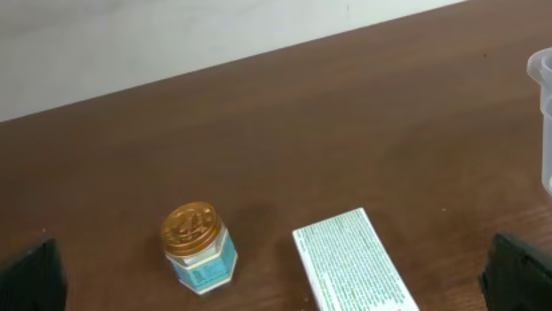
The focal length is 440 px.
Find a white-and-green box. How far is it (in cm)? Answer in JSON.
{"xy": [365, 282], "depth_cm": 24.2}
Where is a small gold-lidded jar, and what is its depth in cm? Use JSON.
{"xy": [196, 245], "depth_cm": 27.7}
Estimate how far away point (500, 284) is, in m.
0.089
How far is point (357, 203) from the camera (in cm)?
33.8
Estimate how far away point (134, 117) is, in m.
0.554
